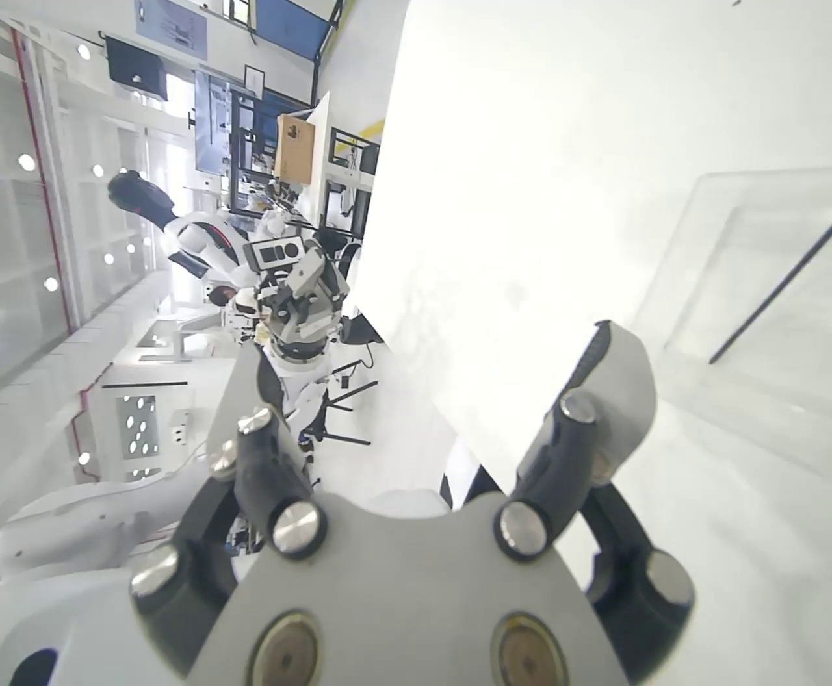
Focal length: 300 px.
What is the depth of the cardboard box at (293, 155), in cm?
135.2
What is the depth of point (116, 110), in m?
3.959
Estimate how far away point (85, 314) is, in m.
4.171
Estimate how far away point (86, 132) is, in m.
3.937
